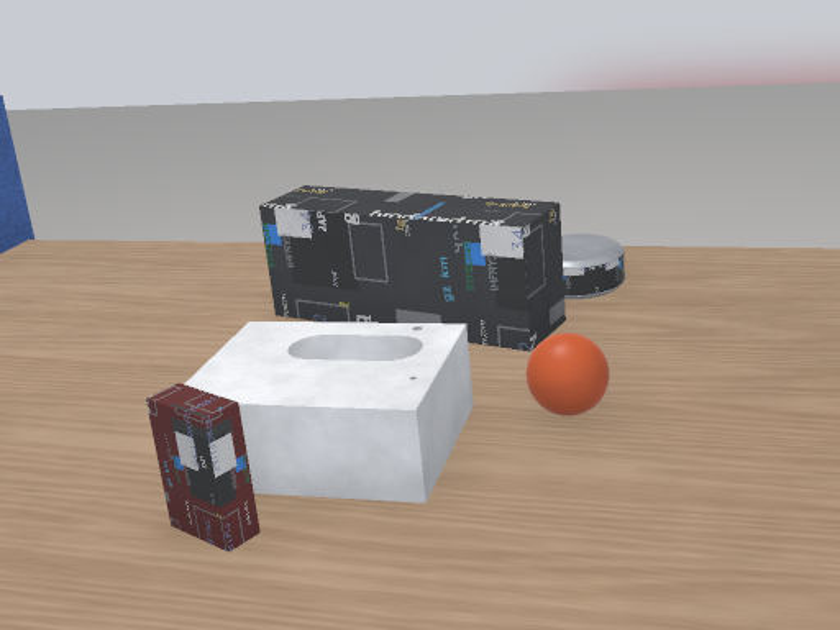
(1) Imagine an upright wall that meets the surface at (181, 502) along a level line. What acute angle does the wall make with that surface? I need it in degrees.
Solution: around 0 degrees
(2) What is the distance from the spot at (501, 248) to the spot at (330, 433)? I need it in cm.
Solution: around 25 centimetres
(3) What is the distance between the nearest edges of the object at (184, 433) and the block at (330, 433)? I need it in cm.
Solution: around 2 centimetres
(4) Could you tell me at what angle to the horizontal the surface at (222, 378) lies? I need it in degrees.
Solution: around 0 degrees
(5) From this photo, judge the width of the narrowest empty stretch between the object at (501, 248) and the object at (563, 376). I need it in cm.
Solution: around 8 centimetres
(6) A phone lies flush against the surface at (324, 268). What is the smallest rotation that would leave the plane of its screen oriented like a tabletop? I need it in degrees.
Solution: around 90 degrees
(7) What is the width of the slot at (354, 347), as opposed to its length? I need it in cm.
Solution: around 4 centimetres
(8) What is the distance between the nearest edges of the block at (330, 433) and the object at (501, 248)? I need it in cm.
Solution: around 10 centimetres
